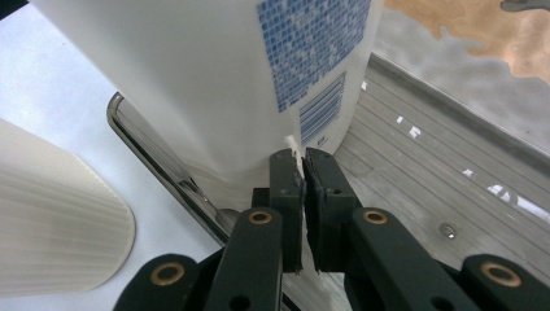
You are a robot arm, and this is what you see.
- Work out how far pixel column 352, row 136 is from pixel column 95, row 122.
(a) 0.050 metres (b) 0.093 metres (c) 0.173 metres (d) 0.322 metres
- c
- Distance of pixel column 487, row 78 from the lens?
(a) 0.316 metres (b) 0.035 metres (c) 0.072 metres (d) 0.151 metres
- d
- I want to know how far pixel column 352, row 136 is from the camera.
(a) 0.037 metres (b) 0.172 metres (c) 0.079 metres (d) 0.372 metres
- b
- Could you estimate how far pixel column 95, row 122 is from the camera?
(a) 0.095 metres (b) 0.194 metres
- b
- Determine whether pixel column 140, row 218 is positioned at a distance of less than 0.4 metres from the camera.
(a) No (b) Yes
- b
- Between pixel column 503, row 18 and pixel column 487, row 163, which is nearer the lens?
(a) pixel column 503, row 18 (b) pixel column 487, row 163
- a
